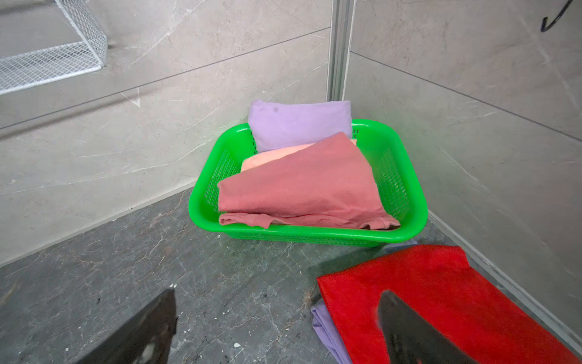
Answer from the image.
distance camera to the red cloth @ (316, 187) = 33cm.
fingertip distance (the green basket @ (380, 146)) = 41cm.
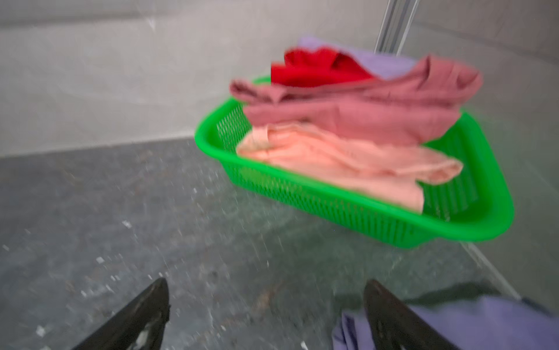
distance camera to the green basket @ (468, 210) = 21cm.
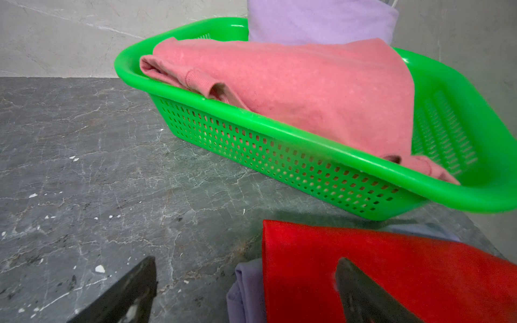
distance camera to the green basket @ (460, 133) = 17cm.
